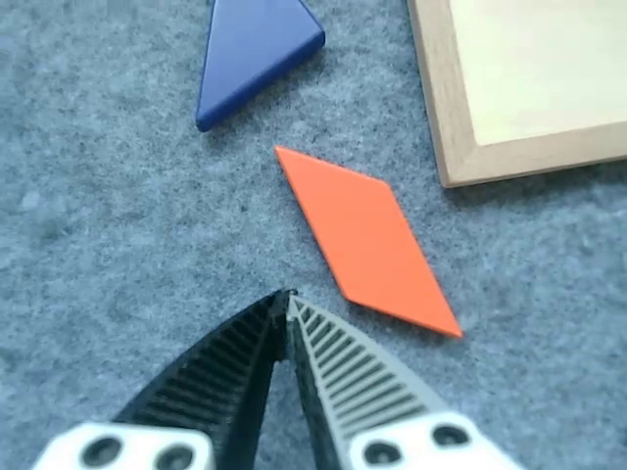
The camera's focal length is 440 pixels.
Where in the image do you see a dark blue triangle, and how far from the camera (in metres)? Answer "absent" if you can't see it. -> <255, 48>, 0.13 m
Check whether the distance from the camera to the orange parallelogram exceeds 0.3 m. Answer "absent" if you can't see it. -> No
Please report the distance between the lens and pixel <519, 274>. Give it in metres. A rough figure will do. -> The scene depth at pixel <519, 274> is 0.13 m.
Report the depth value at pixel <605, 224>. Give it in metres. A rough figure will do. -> The distance between the lens and pixel <605, 224> is 0.13 m.
